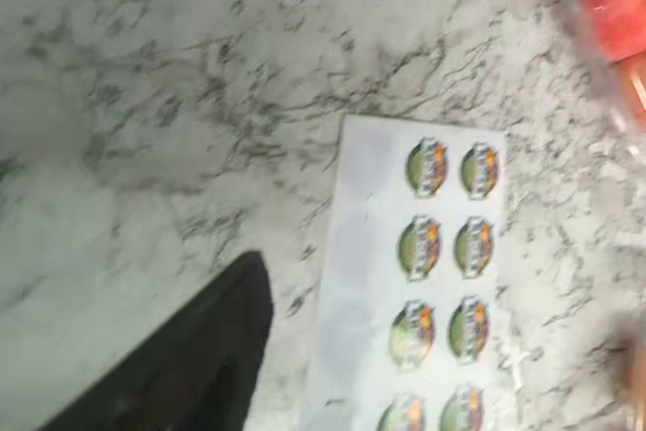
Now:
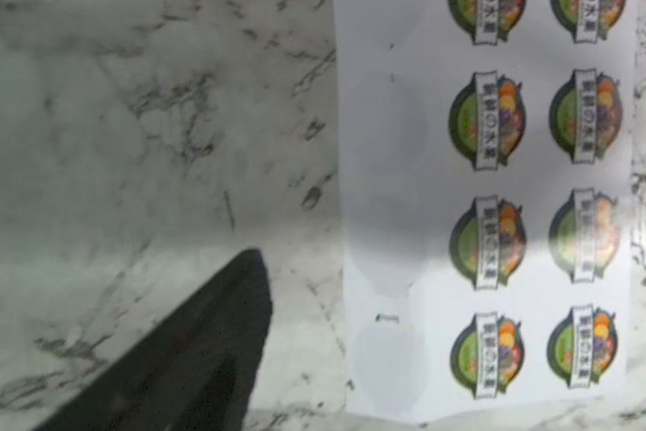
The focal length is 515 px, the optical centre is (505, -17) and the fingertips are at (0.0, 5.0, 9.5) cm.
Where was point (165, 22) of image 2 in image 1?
[223, 172]
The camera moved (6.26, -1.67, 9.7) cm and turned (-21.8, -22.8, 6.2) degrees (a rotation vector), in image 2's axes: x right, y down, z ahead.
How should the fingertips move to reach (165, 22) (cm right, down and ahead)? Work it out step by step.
In image 1: (223, 172)
Lens distortion: small
Corrected for the turn = (223, 172) rotated by (21.8, 22.8, -6.2) degrees = (470, -29)
Disparity in x = 470 - 165 = 305 px
Pixels from centre = 470 - 505 = -35 px
Depth = (focal length * move right - pixels from centre * move ahead) / disparity = (515 * 6.26 - (-35) * 9.7) / 305 = (3223.9 - (-339.5)) / 305 = 3563.4 / 305 = 11.7 cm
Right of the camera = (x - centre x) * depth / focal length = (165 - 505) * 11.7 / 515 = -7.7 cm
Down from the camera = (y - centre y) * depth / focal length = (22 - (-17)) * 11.7 / 515 = 0.9 cm
Offset = (right, down, depth) - fingertips = (-7.7, 0.9, 11.7) - (0.0, 5.0, 9.5) = (-7.7, -4.1, 2.2) cm
Would closing now pinch that exact spot? no
